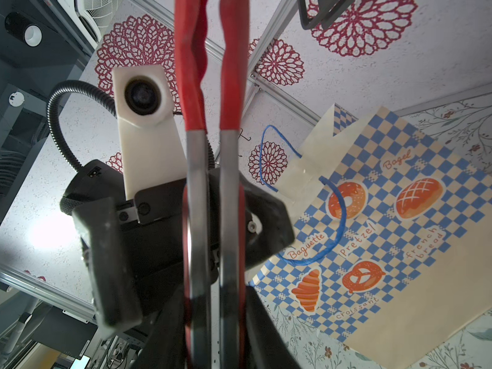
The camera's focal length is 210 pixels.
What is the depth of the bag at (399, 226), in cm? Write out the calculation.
True size ≈ 28.2 cm
Edge pixels: (329, 334), (450, 150)
Size in pixels = √((450 - 329)² + (334 - 150)²) = 220 px
Distance = focal length · true size / size in pixels = 210 · 28.2 / 220 = 26.9 cm
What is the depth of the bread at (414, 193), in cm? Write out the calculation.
True size ≈ 3.7 cm
Edge pixels: (408, 185), (427, 209)
Size in pixels = √((427 - 408)² + (209 - 185)²) = 31 px
Distance = focal length · true size / size in pixels = 210 · 3.7 / 31 = 25.1 cm
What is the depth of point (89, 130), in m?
0.756
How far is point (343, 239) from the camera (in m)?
0.268
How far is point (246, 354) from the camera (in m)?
0.079
